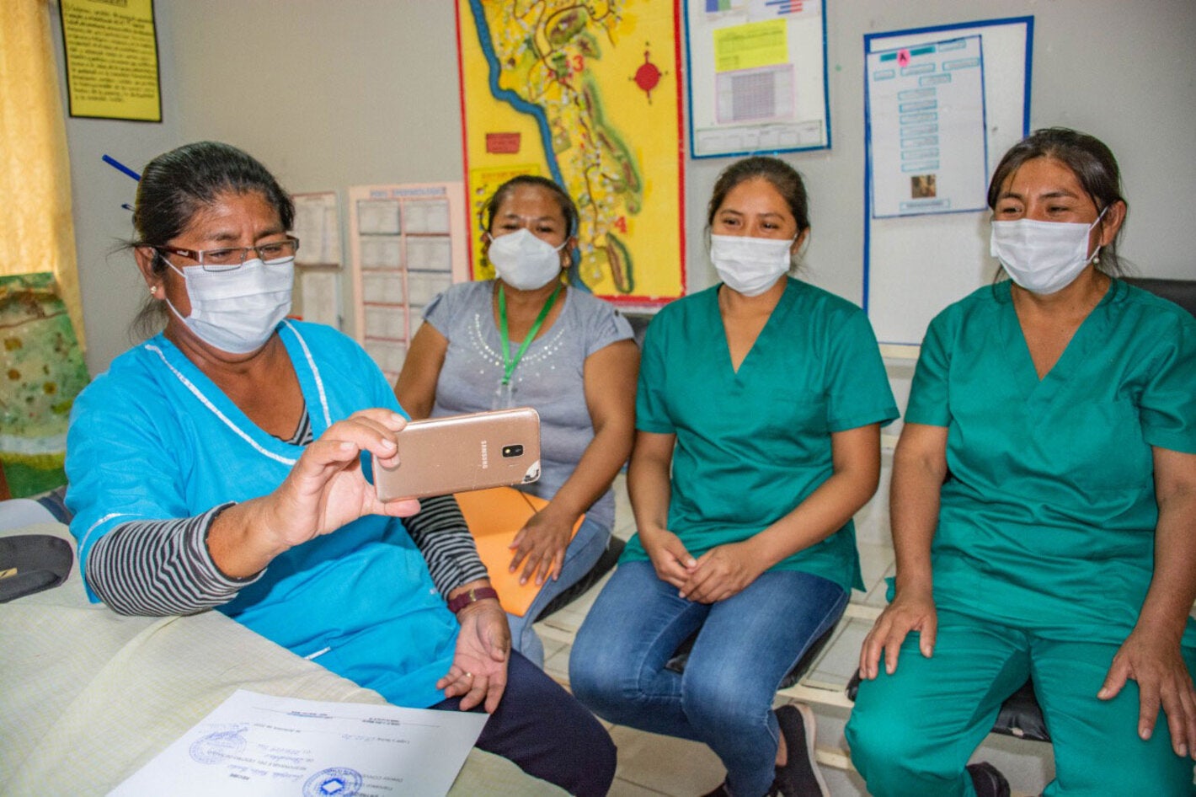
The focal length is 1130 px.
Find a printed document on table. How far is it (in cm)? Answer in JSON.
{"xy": [310, 751], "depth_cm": 79.8}
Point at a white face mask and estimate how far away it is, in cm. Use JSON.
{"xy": [237, 303], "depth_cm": 106.9}
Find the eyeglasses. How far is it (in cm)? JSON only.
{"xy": [235, 254], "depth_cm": 107.7}
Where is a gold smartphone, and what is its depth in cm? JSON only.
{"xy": [463, 454], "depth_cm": 96.7}
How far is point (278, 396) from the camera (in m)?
1.111
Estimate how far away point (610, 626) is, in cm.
132.8
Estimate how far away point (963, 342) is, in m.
1.315
